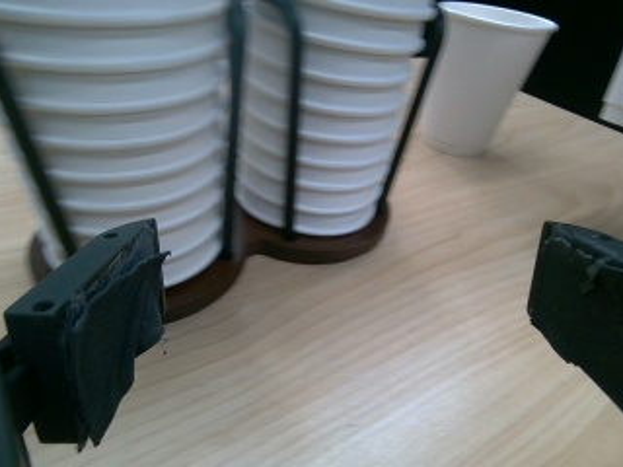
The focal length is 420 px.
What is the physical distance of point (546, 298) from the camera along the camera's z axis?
0.093 m

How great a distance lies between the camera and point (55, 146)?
0.137 m

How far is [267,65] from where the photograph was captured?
0.189 metres

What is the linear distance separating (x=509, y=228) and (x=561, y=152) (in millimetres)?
178

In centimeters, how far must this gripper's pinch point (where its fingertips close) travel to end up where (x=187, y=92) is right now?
8.3

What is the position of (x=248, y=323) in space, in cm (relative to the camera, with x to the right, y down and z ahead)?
(-3.0, 4.2, 19.7)

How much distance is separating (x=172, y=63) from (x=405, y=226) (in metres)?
0.183

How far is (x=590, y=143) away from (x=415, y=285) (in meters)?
0.334

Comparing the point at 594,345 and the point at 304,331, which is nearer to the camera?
the point at 594,345

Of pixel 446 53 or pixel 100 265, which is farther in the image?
pixel 446 53

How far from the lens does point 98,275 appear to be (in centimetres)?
7.2

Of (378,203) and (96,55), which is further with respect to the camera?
(378,203)

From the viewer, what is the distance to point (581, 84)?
3.595ft

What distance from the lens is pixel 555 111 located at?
1.669ft

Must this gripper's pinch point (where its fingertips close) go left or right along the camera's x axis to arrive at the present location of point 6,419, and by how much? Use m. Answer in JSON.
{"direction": "left", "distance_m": 0.044}

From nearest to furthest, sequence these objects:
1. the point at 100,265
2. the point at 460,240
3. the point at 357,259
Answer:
the point at 100,265
the point at 357,259
the point at 460,240

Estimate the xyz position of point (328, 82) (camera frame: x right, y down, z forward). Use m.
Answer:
(0.007, -0.065, 0.183)

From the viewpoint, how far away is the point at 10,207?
0.798ft

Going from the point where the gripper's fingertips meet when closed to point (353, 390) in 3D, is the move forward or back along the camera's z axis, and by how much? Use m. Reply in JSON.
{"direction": "forward", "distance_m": 0.062}

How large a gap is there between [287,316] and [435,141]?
0.242 meters

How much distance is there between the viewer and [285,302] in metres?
0.210

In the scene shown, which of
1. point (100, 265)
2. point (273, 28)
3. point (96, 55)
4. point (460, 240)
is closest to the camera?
point (100, 265)

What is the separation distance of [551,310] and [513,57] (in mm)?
285

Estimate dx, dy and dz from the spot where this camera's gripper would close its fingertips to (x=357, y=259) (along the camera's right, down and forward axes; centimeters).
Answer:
(1.9, 0.8, 13.0)

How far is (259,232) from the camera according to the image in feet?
0.763

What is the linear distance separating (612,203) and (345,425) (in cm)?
30.1

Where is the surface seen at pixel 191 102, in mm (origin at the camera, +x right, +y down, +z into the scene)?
(-43, -47, 150)
